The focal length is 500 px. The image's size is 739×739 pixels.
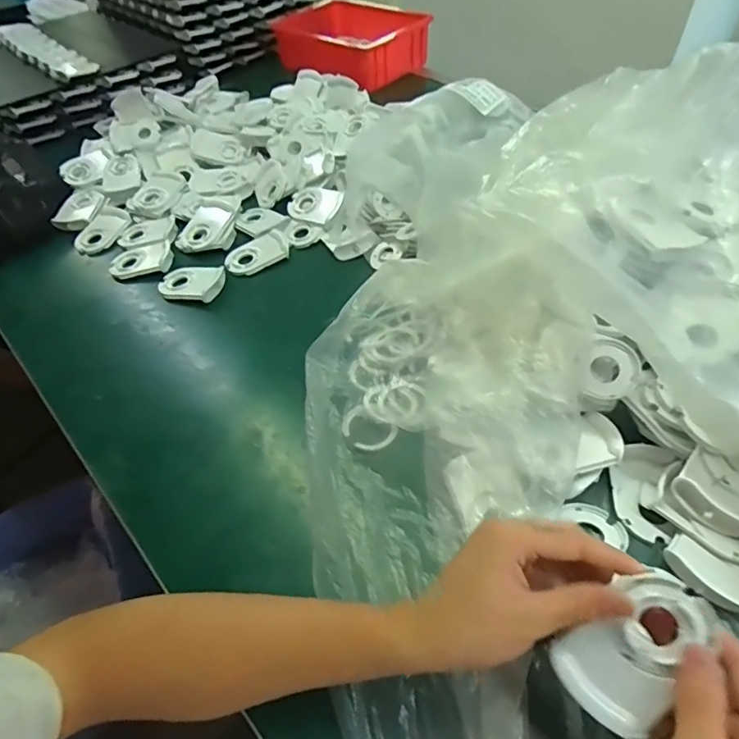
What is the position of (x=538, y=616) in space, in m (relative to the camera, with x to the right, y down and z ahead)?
(0.094, 0.138, 0.281)

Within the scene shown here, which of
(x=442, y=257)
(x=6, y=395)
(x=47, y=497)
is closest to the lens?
(x=442, y=257)

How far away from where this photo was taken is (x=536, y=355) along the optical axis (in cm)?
42.8

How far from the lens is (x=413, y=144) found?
0.616 meters

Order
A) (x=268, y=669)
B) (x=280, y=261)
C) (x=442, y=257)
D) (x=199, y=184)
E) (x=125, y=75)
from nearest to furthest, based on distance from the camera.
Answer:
(x=268, y=669)
(x=442, y=257)
(x=280, y=261)
(x=199, y=184)
(x=125, y=75)

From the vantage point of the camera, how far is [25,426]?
151.7 centimetres

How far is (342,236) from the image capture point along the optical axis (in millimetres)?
650

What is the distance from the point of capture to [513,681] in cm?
32.5

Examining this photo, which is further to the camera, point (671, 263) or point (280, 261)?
point (280, 261)

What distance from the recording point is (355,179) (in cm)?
63.5

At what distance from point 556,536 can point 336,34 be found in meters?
1.303

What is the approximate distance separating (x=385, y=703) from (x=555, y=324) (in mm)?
325

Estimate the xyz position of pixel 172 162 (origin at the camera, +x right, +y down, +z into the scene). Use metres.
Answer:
(-0.314, -0.329, 0.797)

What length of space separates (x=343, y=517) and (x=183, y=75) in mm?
1106

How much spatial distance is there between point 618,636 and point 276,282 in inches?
20.66

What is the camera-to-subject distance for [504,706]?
0.317 m

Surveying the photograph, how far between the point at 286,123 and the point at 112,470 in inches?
24.33

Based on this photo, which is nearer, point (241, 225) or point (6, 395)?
point (241, 225)

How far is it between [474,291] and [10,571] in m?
1.222

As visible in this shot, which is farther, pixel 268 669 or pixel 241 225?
pixel 241 225

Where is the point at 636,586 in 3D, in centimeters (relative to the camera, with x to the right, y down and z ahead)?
(14.7, 12.0, 28.1)

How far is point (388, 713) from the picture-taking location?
32.5cm

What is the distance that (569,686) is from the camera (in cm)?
28.2
